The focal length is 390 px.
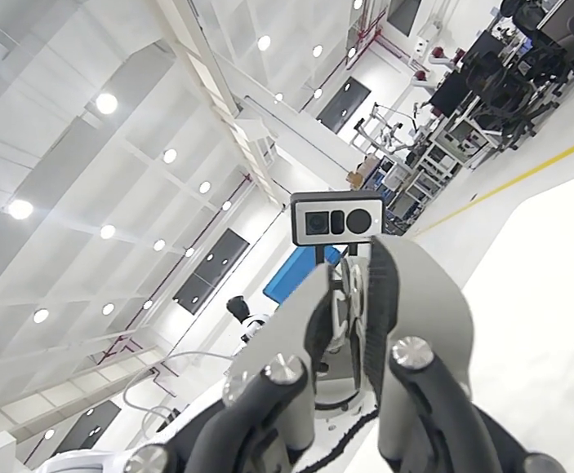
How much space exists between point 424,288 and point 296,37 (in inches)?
261.04

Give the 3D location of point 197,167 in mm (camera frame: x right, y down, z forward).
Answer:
(-1314, -1033, 6157)

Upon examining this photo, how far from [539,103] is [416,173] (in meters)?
2.025

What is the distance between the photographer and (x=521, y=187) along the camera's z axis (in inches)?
119.48

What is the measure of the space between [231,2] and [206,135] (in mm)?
2060

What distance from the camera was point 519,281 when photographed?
44.8cm

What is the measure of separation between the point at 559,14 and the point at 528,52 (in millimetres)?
1005

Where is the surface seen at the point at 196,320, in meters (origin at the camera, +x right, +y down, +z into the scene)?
(-1.458, 1.401, 6.548)

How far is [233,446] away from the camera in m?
0.068

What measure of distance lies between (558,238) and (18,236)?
4665 mm

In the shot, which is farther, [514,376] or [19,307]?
[19,307]

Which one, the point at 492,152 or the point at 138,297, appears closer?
the point at 492,152

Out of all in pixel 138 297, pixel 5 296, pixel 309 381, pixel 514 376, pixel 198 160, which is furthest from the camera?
pixel 138 297

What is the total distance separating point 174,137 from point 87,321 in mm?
3157

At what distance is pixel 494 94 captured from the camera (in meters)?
4.131

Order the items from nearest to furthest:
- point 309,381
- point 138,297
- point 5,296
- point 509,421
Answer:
point 309,381, point 509,421, point 5,296, point 138,297

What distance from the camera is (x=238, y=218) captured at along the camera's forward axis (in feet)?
22.359

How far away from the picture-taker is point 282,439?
77 millimetres

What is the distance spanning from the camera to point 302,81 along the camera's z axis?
6584 mm

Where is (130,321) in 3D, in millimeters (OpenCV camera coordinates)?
(-2591, 1433, 6691)

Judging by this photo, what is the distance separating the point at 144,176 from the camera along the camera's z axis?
5257mm

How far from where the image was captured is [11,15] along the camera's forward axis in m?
2.833
